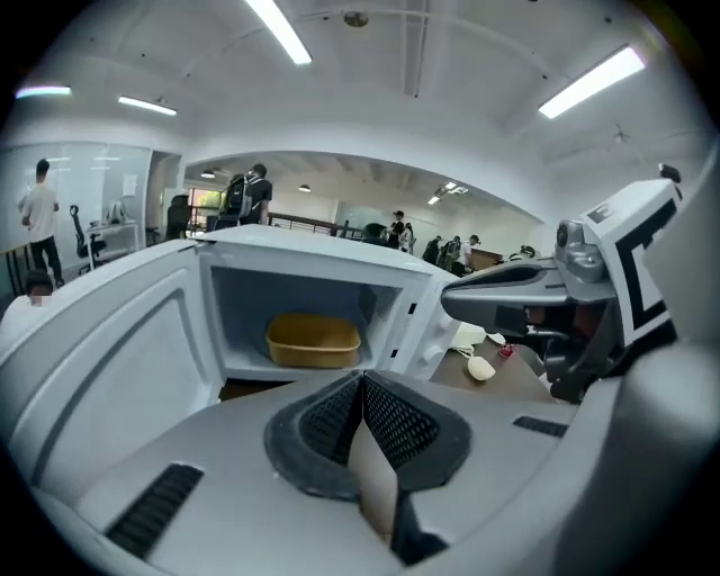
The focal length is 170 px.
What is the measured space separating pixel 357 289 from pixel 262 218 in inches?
68.44

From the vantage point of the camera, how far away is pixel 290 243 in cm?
21.2

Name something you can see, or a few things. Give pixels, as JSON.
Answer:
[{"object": "tan food container", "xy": [313, 341]}]

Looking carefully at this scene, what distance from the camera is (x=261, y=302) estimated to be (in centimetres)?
41.5

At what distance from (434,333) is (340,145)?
2.97 metres

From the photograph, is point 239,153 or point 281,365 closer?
point 281,365

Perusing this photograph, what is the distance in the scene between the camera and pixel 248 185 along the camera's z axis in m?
1.34

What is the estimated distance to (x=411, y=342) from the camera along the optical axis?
11.76 inches

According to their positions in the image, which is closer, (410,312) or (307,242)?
(307,242)

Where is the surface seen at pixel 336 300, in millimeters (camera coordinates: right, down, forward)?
(-67, 37, 465)

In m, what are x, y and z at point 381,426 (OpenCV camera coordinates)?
(0.012, 0.079, 0.080)

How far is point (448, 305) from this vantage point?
0.14 m

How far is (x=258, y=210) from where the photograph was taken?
5.049ft

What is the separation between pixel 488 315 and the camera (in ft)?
0.36

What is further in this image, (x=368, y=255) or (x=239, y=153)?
(x=239, y=153)

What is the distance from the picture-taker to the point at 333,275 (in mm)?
221

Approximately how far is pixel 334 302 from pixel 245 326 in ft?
0.76

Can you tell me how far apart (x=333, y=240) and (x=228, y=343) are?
0.28m
